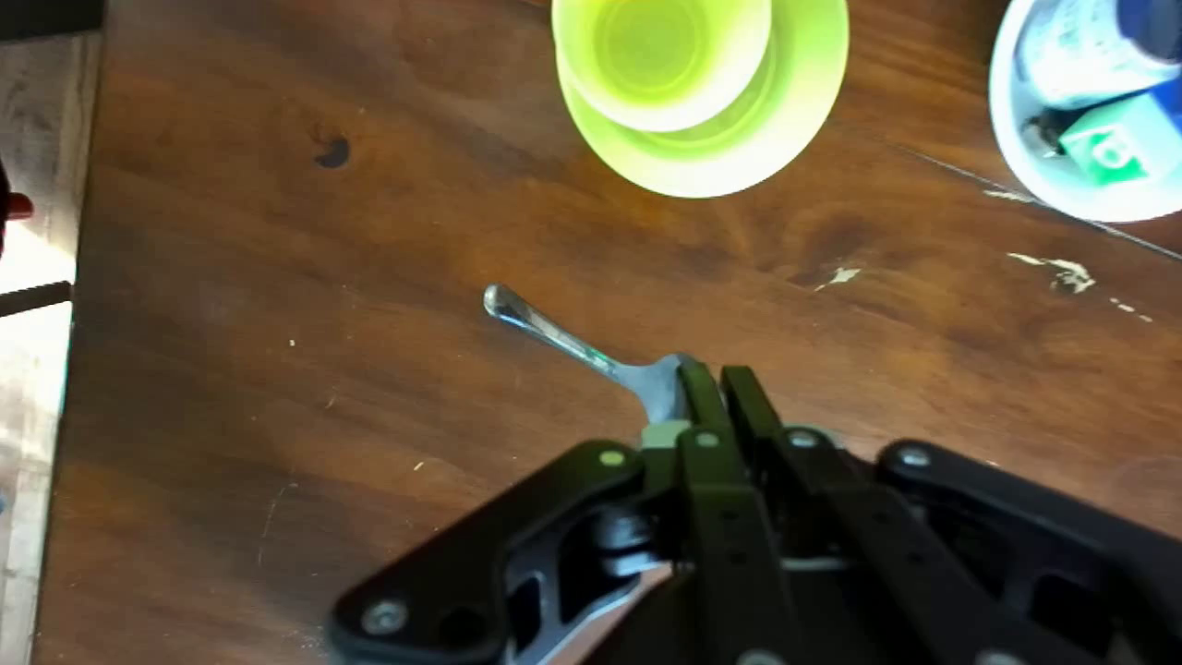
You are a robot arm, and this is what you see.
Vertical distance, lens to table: 34.9 cm
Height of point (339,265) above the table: 0.0 cm
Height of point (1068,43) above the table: 4.2 cm
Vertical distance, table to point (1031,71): 2.3 cm
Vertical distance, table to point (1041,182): 3.1 cm
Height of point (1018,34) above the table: 2.3 cm
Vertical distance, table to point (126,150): 0.0 cm
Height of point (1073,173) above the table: 2.4 cm
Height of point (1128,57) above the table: 6.2 cm
